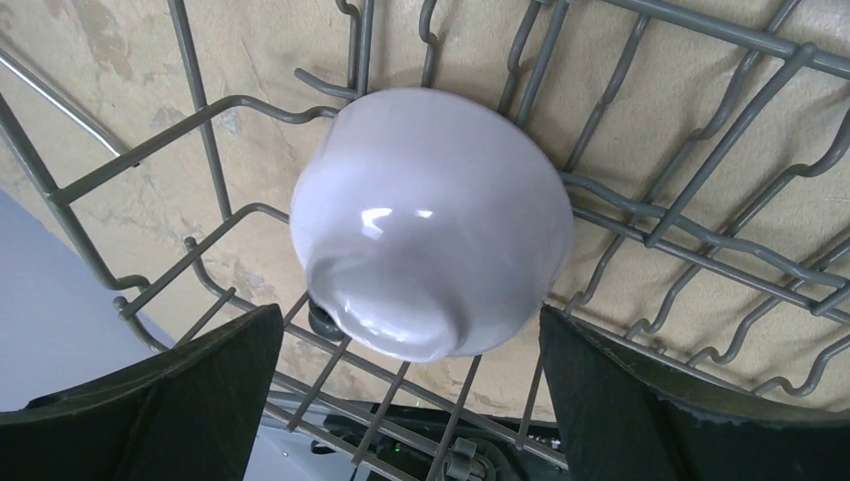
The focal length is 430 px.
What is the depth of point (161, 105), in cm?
22.1
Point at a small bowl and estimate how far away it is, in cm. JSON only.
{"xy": [432, 214], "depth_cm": 12.1}
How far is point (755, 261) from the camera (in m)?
0.150
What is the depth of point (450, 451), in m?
0.347
